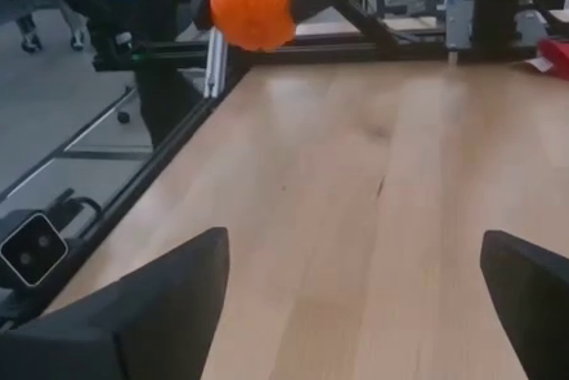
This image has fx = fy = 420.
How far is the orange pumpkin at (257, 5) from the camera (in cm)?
23.4
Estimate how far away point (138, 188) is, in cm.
41.6
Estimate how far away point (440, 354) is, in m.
0.241
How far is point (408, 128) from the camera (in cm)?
44.4
